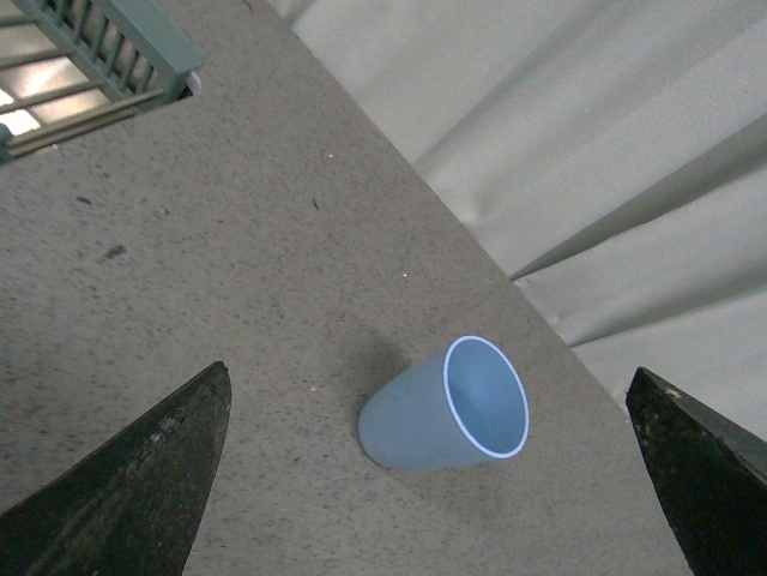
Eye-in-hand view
[request] How long do you think the blue cup is? Report lengths in inches.
[reply] 4.6 in
[request] How wide is the blue cup where the fingers would close on it? Report lengths in inches.
[reply] 2.7 in
[request] What's the depth of the blue cup in this frame? Report lengths in inches.
[reply] 10.6 in
